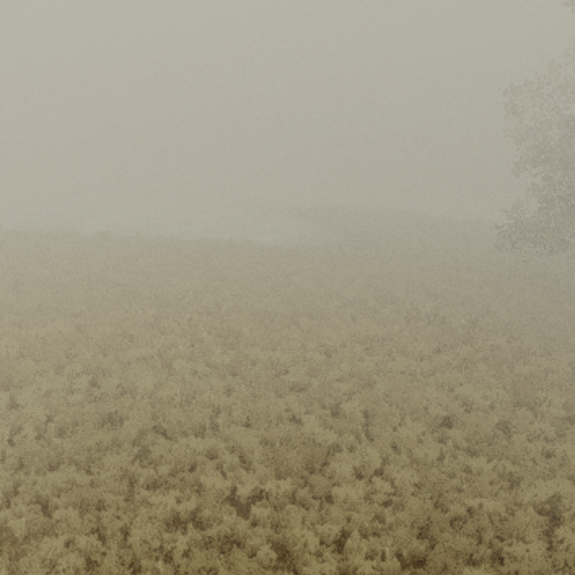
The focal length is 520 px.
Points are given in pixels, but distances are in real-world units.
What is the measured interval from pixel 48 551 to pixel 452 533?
690 cm

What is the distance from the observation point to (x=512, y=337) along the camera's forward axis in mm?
18576

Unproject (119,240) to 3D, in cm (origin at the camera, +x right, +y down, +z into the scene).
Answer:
(-862, -236, 2635)

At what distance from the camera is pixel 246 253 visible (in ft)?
88.5

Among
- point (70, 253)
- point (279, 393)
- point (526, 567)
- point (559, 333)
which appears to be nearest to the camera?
point (526, 567)

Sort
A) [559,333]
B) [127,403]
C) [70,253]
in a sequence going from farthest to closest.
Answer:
[70,253]
[559,333]
[127,403]

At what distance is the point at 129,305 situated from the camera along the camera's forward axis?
17.4 metres

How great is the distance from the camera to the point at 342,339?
57.1 feet

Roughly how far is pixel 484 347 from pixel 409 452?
7.32 m

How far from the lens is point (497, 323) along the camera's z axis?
1980 centimetres

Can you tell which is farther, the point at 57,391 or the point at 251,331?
the point at 251,331

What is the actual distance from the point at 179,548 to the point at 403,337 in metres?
11.4

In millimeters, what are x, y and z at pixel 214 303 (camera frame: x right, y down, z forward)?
(-2646, 617, 18435)

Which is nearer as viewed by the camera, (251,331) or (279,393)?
(279,393)

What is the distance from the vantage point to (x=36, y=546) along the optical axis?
810cm

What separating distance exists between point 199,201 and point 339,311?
2864 centimetres

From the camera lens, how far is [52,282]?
19.1 m

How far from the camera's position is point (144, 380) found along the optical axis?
12921 millimetres

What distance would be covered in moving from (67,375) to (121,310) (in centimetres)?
388

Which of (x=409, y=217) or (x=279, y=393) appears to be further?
(x=409, y=217)

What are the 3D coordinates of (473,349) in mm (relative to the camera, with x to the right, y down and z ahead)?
(6134, 2104, 17636)
